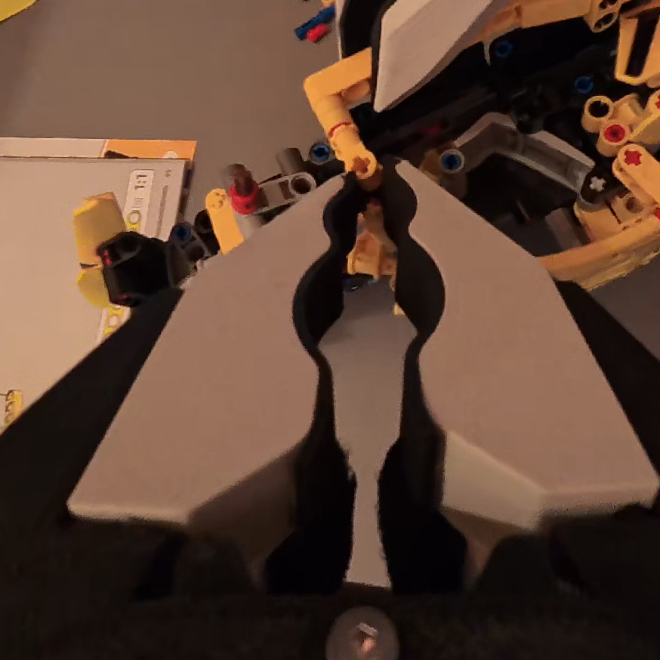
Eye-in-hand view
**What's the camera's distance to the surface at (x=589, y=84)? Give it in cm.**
14.6 cm

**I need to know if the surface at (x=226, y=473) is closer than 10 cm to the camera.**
yes

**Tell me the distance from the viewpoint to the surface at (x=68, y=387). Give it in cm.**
8.3 cm

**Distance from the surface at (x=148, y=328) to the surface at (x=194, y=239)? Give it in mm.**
88 mm

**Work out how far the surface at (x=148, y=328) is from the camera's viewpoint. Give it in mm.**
90 mm

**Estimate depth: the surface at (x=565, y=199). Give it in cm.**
15.4 cm

